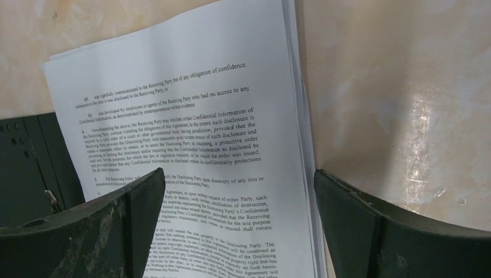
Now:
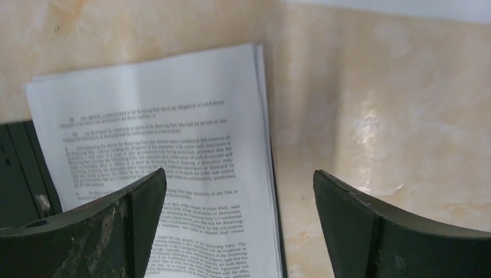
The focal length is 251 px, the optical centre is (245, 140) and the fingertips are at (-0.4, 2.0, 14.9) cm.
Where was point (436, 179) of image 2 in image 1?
out of view
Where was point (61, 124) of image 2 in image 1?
[76, 104]
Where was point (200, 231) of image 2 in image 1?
[220, 227]
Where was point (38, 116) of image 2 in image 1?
[56, 97]
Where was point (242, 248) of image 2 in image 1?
[270, 250]
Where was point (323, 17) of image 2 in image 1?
out of view
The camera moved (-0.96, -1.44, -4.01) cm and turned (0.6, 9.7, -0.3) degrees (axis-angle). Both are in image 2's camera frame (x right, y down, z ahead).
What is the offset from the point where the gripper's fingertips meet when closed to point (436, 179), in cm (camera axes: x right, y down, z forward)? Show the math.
In image 1: out of view, so can't triangulate
Estimated depth ~ 16.8 cm
Right of the camera = (x - centre x) * depth / focal length = (436 - 245) * 16.8 / 251 = 12.8 cm
Down from the camera = (y - centre y) * depth / focal length = (179 - 140) * 16.8 / 251 = 2.6 cm
From the fingertips = (right, down, depth) - fingertips = (12.8, 2.6, 16.8) - (-0.4, 2.0, 14.9) = (13.2, 0.6, 1.9) cm
Is that point where the fingertips would close? no
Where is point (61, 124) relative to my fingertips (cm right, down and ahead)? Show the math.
In image 1: (76, 104)
Lens distortion: small
Without the rotation = (76, 104) rotated by (-0.6, -9.7, 0.3) degrees = (6, 100)
Disparity in x = 6 - 61 = -55 px
Pixels from centre = 6 - 245 = -239 px
Depth = (focal length * move right - pixels from centre * move ahead) / disparity = (251 * (-0.96) - (-239) * (-4.01)) / (-55) = (-240.96 - 958.39) / (-55) = -1199.35 / (-55) = 21.8 cm
Right of the camera ~ -16.3 cm
Down from the camera ~ -1.4 cm
From the fingertips = (right, down, depth) - fingertips = (-16.3, -1.4, 21.8) - (-0.4, 2.0, 14.9) = (-15.9, -3.4, 6.9) cm
Is that point where the fingertips would close? no
